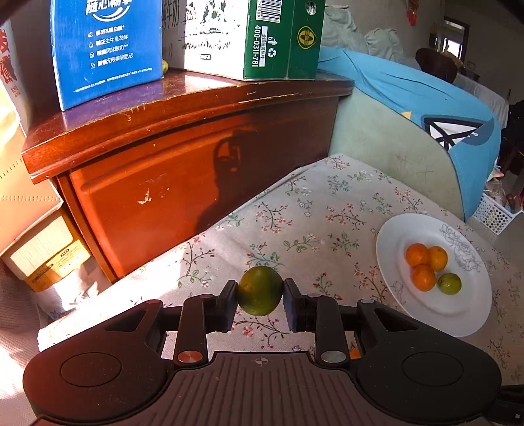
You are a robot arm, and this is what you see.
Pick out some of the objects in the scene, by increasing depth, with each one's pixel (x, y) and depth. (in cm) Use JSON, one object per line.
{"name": "green and white box", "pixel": [238, 39], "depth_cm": 19.8}
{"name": "red wooden cabinet", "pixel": [142, 170], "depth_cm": 20.6}
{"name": "white plate", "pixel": [461, 314], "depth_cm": 21.3}
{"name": "orange fruit", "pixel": [423, 277], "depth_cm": 23.3}
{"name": "orange fruit", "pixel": [438, 256], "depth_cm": 25.4}
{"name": "orange fruit", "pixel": [416, 254], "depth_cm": 25.6}
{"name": "blue cloth", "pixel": [401, 88], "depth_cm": 32.3}
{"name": "brown wooden chair", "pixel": [430, 61], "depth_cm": 124.1}

